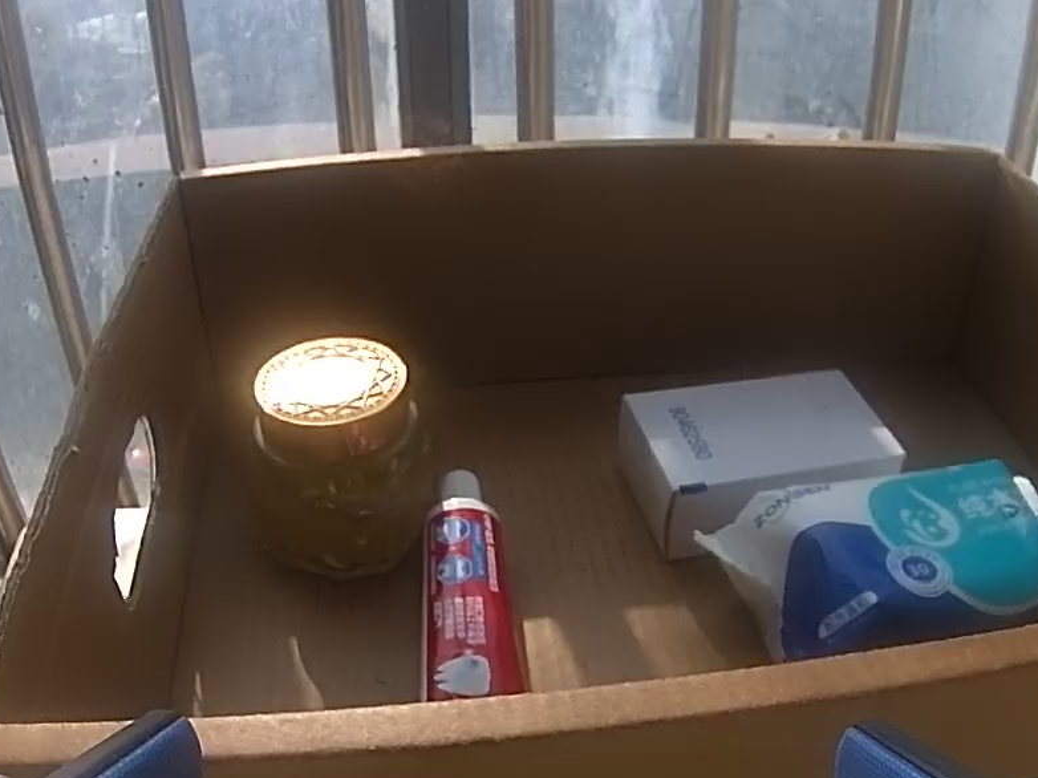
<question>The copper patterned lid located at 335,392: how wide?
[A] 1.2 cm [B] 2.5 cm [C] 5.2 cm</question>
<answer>[C] 5.2 cm</answer>
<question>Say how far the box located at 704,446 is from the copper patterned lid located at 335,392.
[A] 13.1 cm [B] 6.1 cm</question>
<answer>[A] 13.1 cm</answer>
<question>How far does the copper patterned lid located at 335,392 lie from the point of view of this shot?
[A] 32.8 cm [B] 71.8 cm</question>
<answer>[A] 32.8 cm</answer>
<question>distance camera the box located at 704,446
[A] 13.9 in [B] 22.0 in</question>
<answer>[A] 13.9 in</answer>
